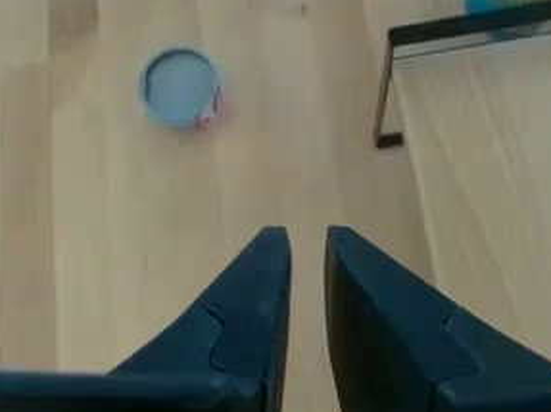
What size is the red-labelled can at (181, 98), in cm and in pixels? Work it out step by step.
Real size ≈ 6.7 cm
Edges: (181, 48), (181, 129)
Size in pixels = 129 − 48 = 81 px
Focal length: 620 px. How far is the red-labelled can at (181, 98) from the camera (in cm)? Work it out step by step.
Depth = focal length × real size / size in pixels = 620 × 6.7 / 81 = 51.3 cm
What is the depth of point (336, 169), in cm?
49.4
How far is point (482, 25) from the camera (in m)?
0.320
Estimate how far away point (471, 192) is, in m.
0.327
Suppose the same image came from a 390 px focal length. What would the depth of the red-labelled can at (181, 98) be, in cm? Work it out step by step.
Depth = focal length × real size / size in pixels = 390 × 6.7 / 81 = 32.3 cm
